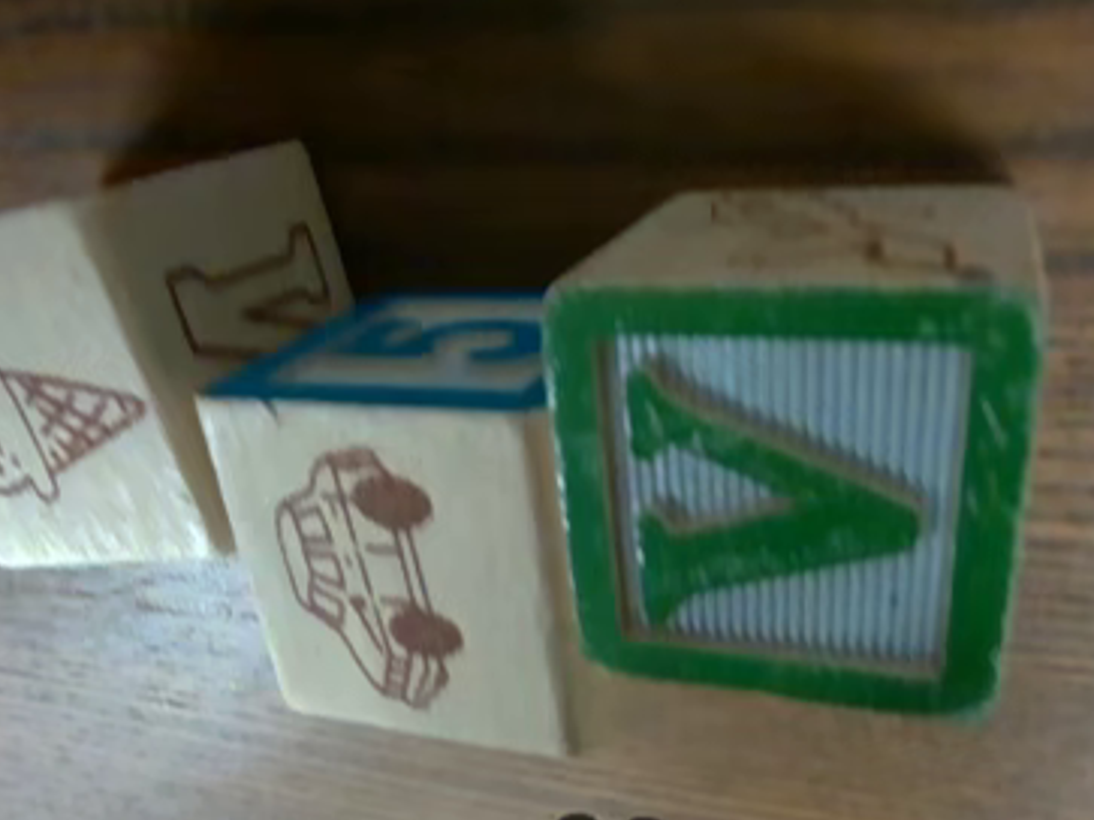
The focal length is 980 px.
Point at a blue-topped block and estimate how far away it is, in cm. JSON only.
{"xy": [417, 348], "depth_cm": 8.2}
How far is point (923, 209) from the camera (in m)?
0.072
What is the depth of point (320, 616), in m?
0.082
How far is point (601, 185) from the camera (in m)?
0.088
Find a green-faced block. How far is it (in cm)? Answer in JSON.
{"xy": [800, 330], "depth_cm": 5.7}
